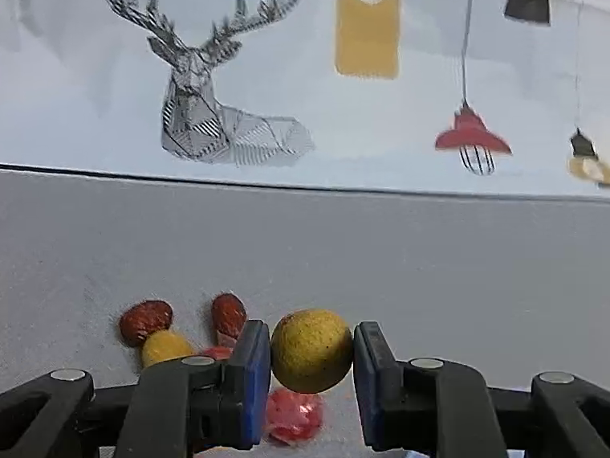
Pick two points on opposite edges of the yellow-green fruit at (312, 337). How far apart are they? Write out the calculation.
Real span: about 2.2 cm
Opposite edges: (312, 308), (312, 393)
Span in the image = 393 - 308 = 85 px
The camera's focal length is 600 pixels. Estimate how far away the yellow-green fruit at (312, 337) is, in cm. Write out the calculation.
Distance = focal length * real span / span in the image = 600 * 2.2 / 85 = 15.5 cm
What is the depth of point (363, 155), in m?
0.501
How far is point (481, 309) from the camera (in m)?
0.394
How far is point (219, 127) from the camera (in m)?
0.480
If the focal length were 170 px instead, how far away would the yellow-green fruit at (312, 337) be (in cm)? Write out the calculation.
Distance = focal length * real span / span in the image = 170 * 2.2 / 85 = 4.4 cm
